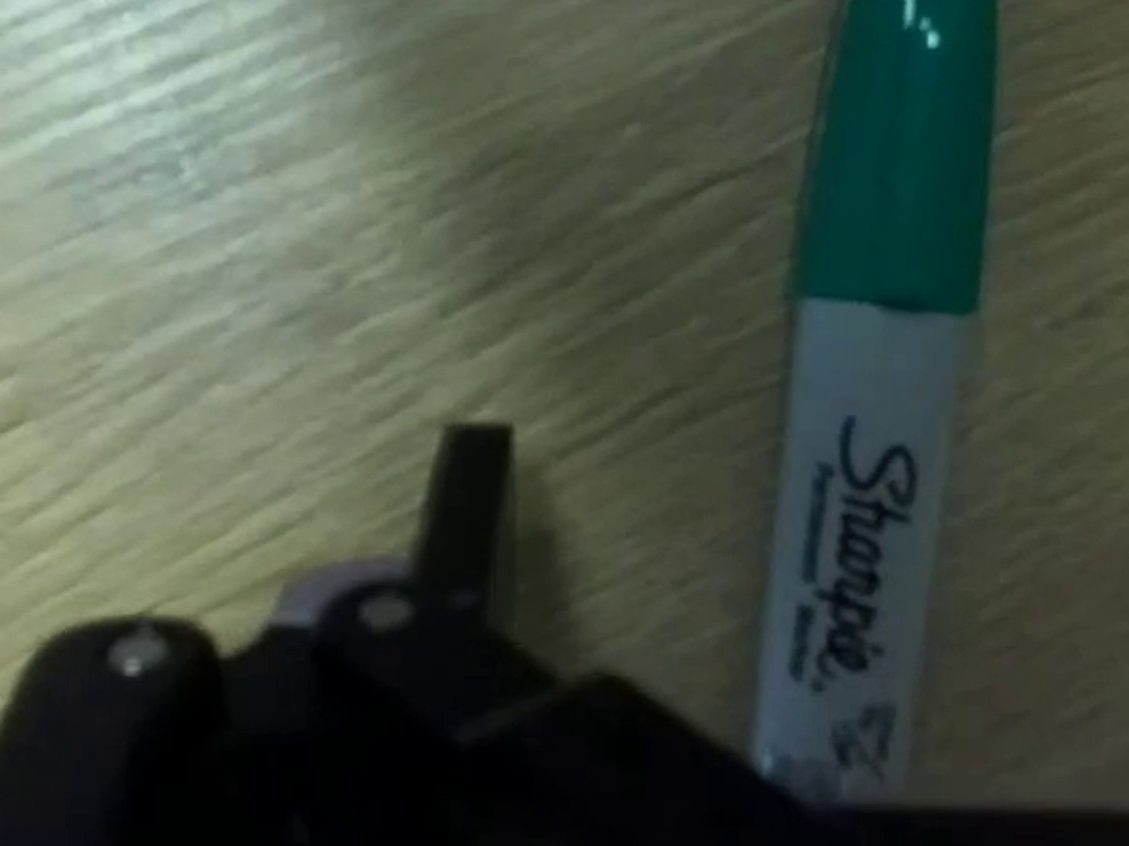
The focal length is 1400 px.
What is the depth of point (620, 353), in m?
0.20
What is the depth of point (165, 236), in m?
0.19
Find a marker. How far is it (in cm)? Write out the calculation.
Pixel: (904, 117)
Edge pixels: (795, 343), (964, 359)
Span in pixels = √((964 − 795)² + (359 − 343)²) = 170 px
Actual span ≈ 2.3 cm
Depth = focal length × actual span ÷ span in pixels = 1400 × 2.3 ÷ 170 = 18.9 cm
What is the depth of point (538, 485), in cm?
19.7
